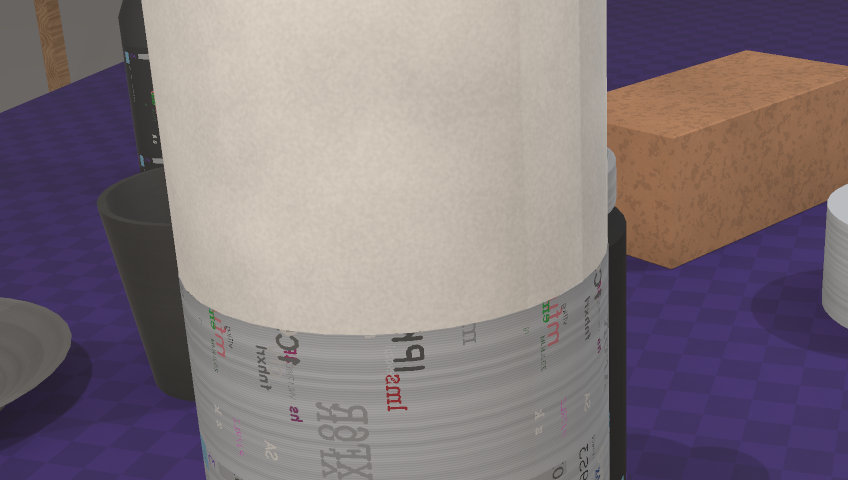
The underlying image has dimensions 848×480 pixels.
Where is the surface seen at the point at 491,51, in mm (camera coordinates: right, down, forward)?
(11, -31, 209)

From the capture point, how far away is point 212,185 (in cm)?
22.4

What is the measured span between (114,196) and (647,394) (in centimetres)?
23.9

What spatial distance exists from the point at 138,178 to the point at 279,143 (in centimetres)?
35.8

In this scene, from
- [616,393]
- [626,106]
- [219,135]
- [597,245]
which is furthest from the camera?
[626,106]

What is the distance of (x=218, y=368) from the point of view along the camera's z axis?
0.241 meters

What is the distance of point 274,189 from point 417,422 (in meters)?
0.049

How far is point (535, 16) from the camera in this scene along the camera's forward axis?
21.2 centimetres

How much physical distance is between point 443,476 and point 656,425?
278mm

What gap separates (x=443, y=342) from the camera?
0.224m

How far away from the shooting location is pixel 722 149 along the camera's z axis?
2.106ft

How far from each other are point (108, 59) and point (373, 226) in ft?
14.145

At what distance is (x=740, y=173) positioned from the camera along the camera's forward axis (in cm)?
65.7

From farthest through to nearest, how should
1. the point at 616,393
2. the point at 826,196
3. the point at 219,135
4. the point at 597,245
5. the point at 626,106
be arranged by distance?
the point at 826,196
the point at 626,106
the point at 616,393
the point at 597,245
the point at 219,135

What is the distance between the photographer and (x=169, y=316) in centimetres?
51.6

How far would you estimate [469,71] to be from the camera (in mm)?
208

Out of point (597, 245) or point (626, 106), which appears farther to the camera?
point (626, 106)

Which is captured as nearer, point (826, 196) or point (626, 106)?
point (626, 106)

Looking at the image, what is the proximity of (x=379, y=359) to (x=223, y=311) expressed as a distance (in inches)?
1.25

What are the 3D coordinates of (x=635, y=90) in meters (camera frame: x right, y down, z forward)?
(0.116, -0.082, 0.700)

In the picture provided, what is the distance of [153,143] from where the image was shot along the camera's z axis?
0.784 m

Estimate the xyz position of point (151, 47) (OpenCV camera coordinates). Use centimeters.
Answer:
(-5.0, -3.5, 23.1)

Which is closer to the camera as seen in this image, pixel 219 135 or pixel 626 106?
pixel 219 135
